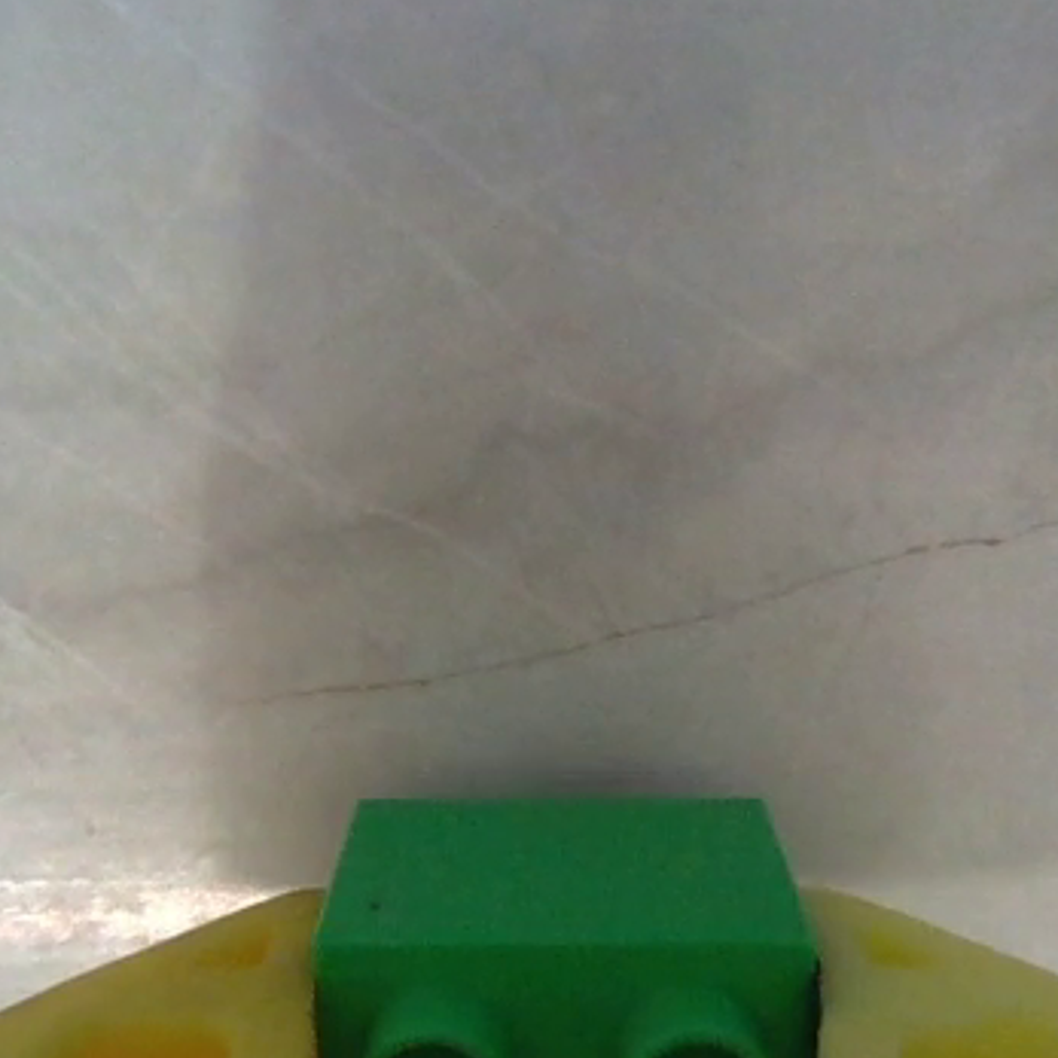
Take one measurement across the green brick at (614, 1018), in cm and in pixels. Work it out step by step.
Actual size ≈ 3.1 cm
Edge pixels: (315, 1018), (818, 1018)
Size in the image = 818 − 315 = 503 px
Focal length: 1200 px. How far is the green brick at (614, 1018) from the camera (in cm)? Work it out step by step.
Distance from the camera = focal length × actual size ÷ size in the image = 1200 × 3.1 ÷ 503 = 7.4 cm
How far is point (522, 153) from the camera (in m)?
0.086
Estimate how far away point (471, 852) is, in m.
0.083
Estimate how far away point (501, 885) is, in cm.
7.8
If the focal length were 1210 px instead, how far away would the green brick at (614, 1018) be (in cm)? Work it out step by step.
Distance from the camera = focal length × actual size ÷ size in the image = 1210 × 3.1 ÷ 503 = 7.5 cm
